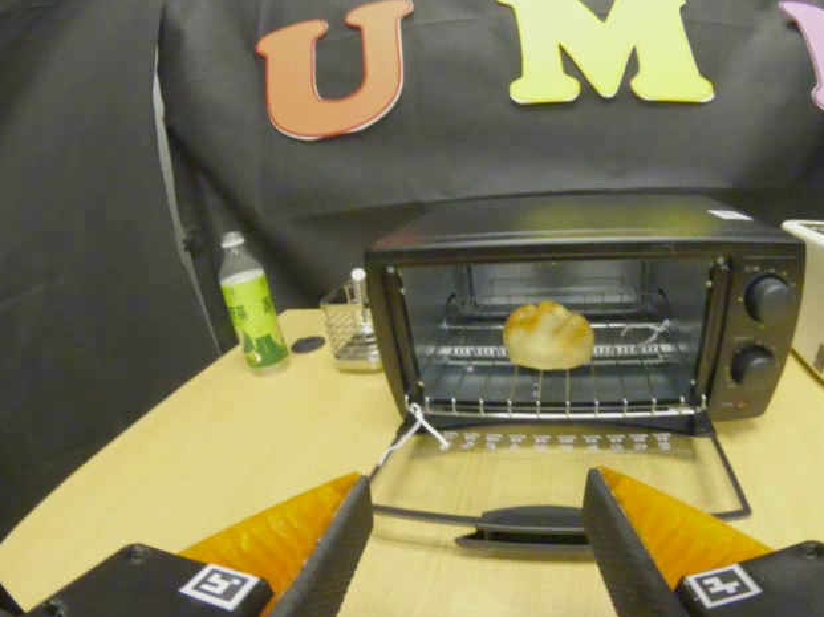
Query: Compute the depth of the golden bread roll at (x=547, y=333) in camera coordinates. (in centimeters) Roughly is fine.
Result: 34 cm
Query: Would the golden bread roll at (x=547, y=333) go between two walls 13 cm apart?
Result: yes
